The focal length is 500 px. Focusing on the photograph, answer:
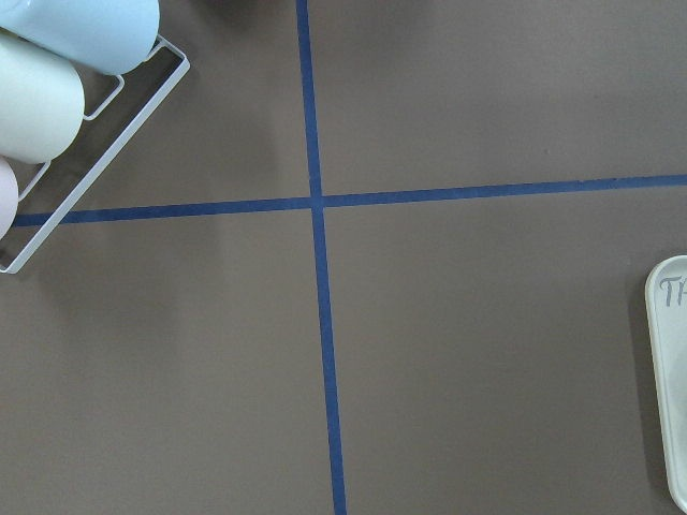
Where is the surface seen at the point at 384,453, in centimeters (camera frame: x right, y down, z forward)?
(3.3, 15.7, 40.5)

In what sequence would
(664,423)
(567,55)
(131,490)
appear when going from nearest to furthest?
(131,490)
(664,423)
(567,55)

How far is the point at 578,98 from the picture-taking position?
17.65 inches

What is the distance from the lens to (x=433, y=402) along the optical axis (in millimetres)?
412

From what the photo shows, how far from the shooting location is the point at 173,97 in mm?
421

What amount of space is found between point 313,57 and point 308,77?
1.9 centimetres

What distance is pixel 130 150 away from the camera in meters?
0.414

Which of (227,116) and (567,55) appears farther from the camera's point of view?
(567,55)

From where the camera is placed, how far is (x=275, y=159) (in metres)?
0.422

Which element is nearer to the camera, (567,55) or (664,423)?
(664,423)

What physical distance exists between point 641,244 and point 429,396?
0.231 metres

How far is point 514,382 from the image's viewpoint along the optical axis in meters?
0.419

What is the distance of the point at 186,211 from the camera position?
1.353ft

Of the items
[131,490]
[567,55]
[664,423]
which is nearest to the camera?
[131,490]

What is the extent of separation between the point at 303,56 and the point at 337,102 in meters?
0.050

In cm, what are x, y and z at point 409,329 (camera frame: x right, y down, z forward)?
(5.5, 5.8, 41.7)

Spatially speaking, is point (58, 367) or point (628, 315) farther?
point (628, 315)

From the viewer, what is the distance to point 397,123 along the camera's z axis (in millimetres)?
433

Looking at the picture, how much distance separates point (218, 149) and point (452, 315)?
0.792ft

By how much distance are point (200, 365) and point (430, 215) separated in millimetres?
228

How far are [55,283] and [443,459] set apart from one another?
34.4 cm

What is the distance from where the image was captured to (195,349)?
402mm

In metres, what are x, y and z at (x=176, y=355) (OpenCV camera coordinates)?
(-0.134, 0.076, 0.401)
